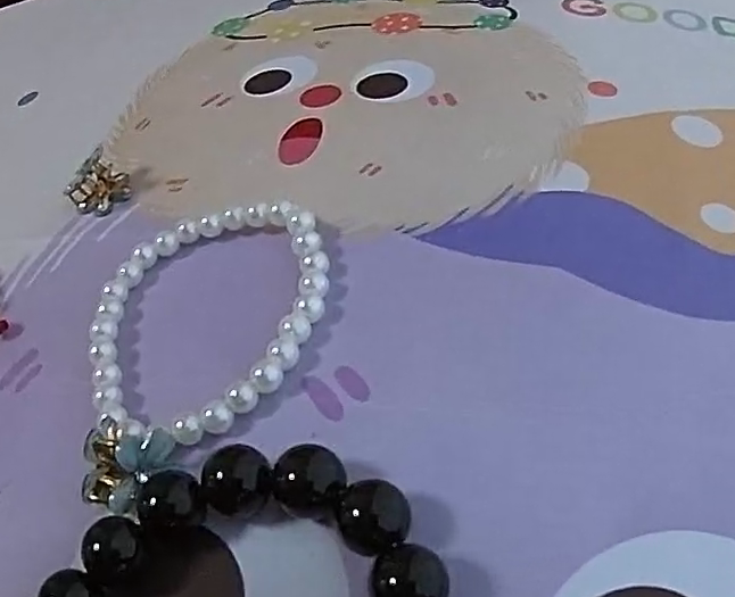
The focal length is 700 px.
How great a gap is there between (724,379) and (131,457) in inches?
5.54

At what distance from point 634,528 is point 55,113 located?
0.278m

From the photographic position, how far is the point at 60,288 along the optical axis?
203mm

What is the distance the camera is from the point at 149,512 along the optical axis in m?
0.136

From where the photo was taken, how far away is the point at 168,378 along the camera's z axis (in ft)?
0.566

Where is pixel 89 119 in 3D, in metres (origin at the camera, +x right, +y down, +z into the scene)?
(-0.114, -0.079, 0.269)

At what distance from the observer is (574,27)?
26.5 cm

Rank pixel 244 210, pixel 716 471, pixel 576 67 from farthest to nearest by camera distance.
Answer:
pixel 576 67
pixel 244 210
pixel 716 471

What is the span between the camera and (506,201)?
0.197 meters

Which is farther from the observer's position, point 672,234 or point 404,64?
point 404,64

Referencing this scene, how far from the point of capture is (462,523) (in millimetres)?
136

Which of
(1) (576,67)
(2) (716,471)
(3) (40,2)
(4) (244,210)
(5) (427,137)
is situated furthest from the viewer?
(3) (40,2)

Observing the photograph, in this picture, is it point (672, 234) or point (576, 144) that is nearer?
point (672, 234)

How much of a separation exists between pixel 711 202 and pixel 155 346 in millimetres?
163

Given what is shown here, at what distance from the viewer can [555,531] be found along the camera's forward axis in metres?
0.132

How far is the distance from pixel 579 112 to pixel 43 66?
0.260 meters

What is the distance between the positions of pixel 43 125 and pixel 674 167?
0.247 m

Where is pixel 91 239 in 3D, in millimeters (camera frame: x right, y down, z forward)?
(-89, -23, 215)

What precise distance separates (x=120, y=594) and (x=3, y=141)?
22.4cm

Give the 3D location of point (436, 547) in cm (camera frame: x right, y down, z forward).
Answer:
(1.4, 5.0, 13.4)

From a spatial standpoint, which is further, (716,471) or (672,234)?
(672,234)

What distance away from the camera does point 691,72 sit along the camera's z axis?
9.37 inches

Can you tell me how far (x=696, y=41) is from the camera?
25.4 centimetres
